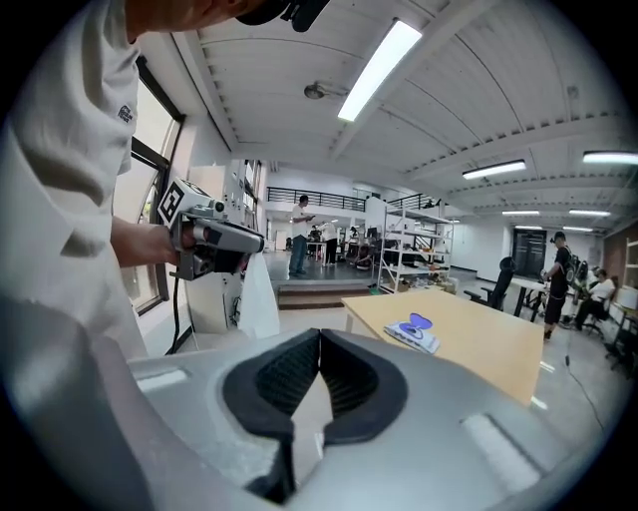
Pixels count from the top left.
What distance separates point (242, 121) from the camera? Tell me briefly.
1.83 m from the camera.
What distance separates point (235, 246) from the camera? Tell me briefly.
0.20 m from the camera.
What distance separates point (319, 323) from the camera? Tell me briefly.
2.12 m from the camera.
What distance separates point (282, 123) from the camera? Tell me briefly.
1.98 m from the camera.
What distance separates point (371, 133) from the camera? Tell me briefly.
2.11 m from the camera.
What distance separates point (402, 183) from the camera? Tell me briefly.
3.47 m from the camera.
